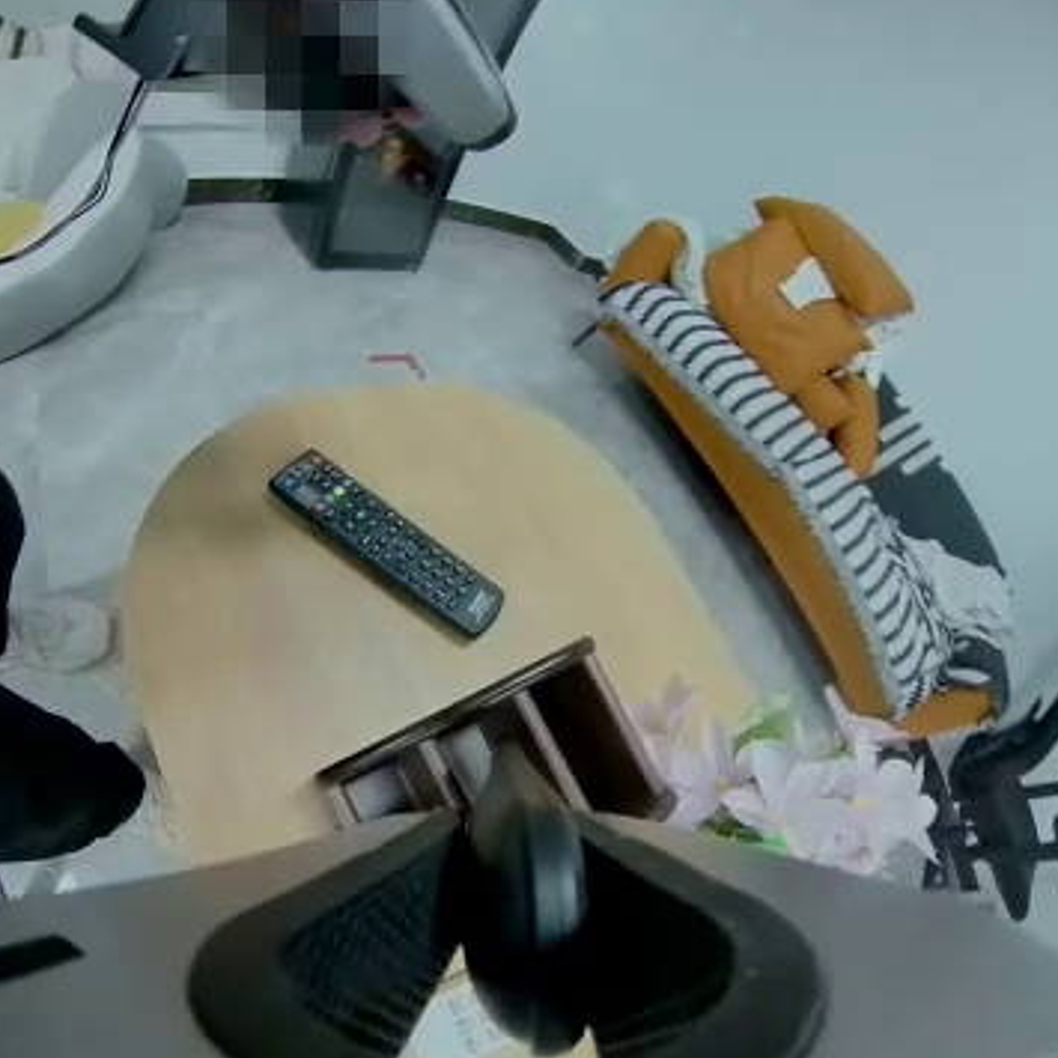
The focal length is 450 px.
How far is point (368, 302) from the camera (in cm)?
117.7
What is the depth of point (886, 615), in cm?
97.2
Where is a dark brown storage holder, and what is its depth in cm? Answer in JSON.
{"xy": [555, 707], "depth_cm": 25.7}
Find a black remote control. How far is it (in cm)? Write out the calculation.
Location: (311, 487)
Edges: (287, 468), (489, 620)
Apparent size = √((489 − 287)² + (620 − 468)²) = 253 px
Real size ≈ 18.9 cm
Depth = focal length × real size ÷ apparent size = 450 × 18.9 ÷ 253 = 33.6 cm
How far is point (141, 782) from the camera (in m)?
0.511
